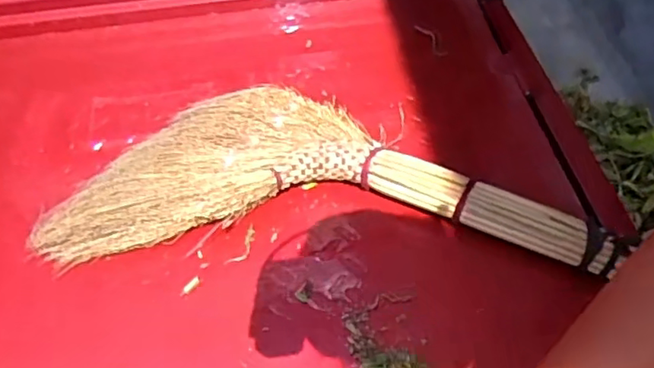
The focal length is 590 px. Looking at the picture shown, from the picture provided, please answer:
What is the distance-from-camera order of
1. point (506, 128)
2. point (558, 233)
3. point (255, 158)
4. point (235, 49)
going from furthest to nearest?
1. point (235, 49)
2. point (506, 128)
3. point (255, 158)
4. point (558, 233)

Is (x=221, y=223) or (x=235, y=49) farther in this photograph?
(x=235, y=49)

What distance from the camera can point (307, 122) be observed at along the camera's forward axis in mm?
753

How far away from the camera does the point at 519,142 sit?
76.6 centimetres

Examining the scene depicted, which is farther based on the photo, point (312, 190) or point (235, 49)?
point (235, 49)

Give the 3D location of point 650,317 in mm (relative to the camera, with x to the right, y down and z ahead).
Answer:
(202, 83, 371)

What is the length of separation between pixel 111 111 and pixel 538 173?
0.579 metres

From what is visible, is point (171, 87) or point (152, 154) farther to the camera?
point (171, 87)

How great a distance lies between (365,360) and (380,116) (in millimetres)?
373

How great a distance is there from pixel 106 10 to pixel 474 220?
69.7cm

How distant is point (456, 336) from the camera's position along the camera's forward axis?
59.5cm

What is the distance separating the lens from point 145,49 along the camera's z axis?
952 mm

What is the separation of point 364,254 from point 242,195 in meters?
0.155

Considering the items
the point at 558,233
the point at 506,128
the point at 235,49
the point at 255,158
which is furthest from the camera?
the point at 235,49

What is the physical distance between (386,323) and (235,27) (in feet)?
1.875

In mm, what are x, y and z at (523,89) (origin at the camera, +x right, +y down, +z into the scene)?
(276, -133, 832)

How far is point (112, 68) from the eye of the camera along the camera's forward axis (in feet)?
3.035

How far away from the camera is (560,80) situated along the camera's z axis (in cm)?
168.3

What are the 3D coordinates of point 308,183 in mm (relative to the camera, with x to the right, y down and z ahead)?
(-23, 0, 727)

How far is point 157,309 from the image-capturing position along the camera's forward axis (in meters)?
0.633

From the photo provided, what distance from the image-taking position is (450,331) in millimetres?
602

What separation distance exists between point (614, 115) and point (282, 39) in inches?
40.80

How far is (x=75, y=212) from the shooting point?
2.256 feet
